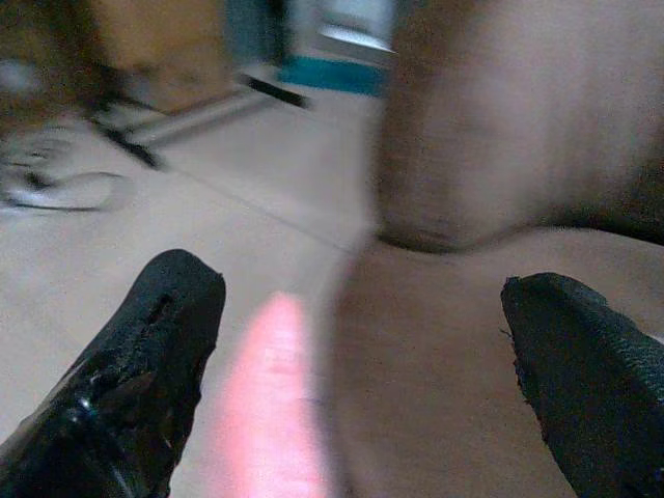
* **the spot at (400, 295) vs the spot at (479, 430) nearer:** the spot at (479, 430)
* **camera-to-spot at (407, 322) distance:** 0.406 meters
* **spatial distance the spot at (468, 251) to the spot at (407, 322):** 0.132 meters
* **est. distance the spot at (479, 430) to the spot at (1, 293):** 1.009 meters
